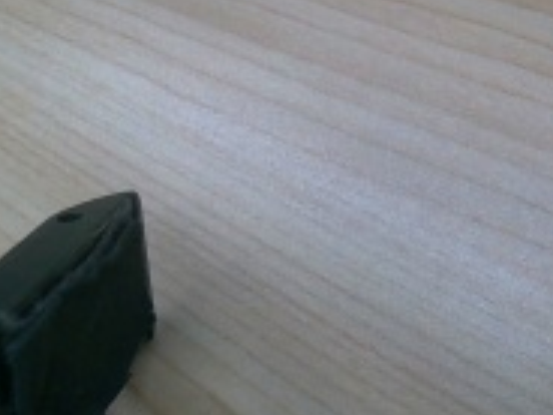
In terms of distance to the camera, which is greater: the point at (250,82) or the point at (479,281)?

point at (250,82)

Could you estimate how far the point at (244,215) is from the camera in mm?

112

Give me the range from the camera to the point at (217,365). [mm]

102

